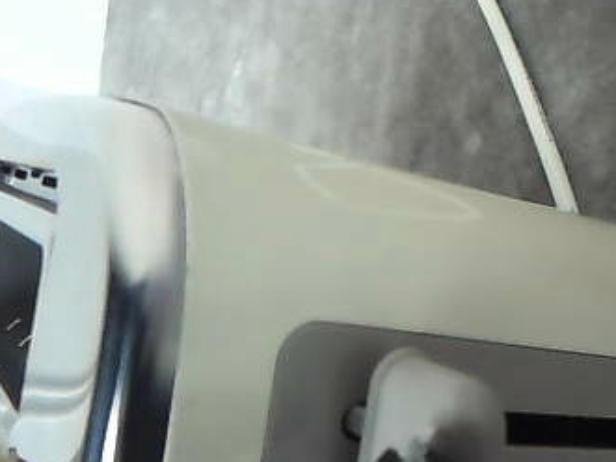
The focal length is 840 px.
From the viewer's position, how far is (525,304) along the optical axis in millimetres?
179

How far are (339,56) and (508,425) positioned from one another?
14.20 inches

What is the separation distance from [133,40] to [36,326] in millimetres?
798

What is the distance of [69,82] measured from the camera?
3.493 ft

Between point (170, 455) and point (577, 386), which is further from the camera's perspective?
point (577, 386)

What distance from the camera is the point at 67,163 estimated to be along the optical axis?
0.186m

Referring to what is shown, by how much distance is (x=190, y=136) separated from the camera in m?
0.165

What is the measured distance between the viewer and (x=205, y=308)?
14.6 cm

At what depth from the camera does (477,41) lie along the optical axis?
38.3 centimetres

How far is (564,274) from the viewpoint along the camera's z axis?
0.623ft

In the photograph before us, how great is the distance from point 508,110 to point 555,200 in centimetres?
5.6

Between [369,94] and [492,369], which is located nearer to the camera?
[492,369]

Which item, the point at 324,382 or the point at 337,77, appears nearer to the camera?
the point at 324,382

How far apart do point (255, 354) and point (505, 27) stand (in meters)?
0.257

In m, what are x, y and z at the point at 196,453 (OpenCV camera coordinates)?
(-0.019, 0.038, 0.145)

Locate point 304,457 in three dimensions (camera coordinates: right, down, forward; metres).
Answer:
(-0.001, 0.042, 0.153)

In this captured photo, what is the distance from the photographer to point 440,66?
40.7cm

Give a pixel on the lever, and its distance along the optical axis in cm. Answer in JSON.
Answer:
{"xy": [427, 407], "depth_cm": 14.0}
